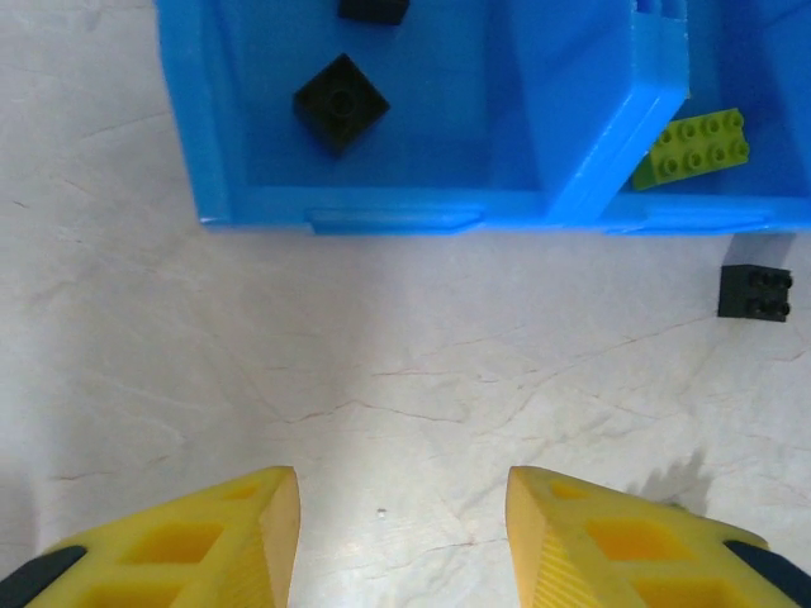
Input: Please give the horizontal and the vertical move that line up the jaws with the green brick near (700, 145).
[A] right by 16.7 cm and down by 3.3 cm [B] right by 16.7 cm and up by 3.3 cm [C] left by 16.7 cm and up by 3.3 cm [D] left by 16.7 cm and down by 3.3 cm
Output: B
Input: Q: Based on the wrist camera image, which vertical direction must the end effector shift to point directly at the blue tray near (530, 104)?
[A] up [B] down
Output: A
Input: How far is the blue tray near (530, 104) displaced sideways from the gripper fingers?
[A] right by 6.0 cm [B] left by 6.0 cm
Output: A
